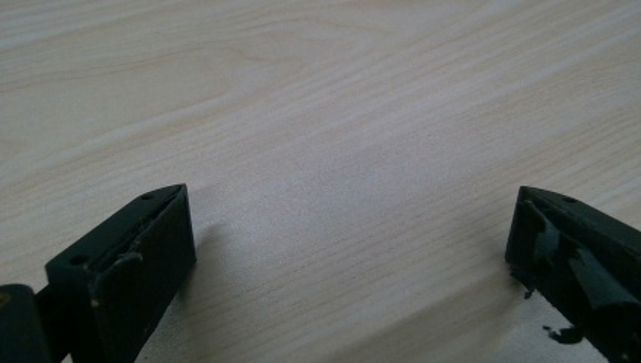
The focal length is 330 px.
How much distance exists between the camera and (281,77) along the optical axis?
0.422ft

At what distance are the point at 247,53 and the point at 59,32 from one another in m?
0.08

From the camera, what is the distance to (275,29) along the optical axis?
140 mm

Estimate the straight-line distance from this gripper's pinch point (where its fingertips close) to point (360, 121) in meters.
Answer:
0.03

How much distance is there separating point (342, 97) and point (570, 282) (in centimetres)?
8.9

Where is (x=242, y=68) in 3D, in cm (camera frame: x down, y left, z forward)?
(-4.5, 3.1, 13.1)

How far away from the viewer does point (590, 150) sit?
0.371 feet

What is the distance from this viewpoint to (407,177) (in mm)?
110

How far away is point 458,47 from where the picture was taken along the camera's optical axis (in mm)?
135

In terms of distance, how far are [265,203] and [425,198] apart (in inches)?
2.04

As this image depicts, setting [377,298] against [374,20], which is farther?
[374,20]

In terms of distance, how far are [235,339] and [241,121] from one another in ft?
0.24

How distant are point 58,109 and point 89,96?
0.48 inches

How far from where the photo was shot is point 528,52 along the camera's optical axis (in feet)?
0.44

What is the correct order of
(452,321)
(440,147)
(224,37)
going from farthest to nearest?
1. (224,37)
2. (440,147)
3. (452,321)

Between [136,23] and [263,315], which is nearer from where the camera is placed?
[263,315]

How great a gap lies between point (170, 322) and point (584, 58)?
178mm

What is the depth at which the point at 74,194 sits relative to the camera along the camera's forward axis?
4.29 inches

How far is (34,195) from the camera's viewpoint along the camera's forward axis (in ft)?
0.36

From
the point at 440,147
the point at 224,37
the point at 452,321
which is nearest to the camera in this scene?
the point at 452,321

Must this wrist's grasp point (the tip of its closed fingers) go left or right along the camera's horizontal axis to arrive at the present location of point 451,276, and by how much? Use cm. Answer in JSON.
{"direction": "right", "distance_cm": 2.9}

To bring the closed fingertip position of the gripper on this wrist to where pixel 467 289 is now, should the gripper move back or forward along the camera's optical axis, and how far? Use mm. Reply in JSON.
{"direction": "back", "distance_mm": 19}

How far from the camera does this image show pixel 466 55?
13.3cm

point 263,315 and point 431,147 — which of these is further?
point 431,147

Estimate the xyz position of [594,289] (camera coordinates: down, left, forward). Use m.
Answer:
(0.021, -0.053, 0.063)

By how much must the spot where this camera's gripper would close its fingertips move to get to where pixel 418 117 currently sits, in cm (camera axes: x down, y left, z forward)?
(-3.1, -2.6, 0.6)

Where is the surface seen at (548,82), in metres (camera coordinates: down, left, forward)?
(-0.039, -0.088, 0.126)
